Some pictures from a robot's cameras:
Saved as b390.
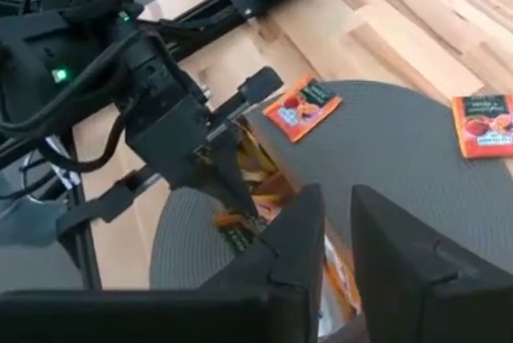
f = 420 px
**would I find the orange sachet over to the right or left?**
Right.

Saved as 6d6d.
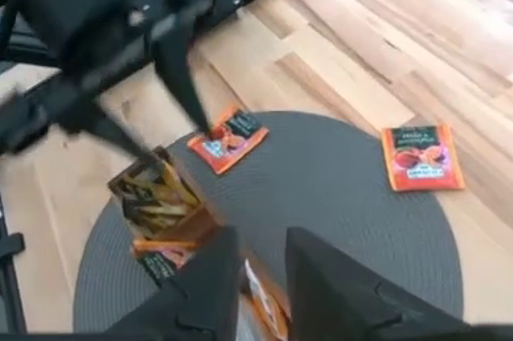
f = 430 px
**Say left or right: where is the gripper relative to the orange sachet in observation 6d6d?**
Left.

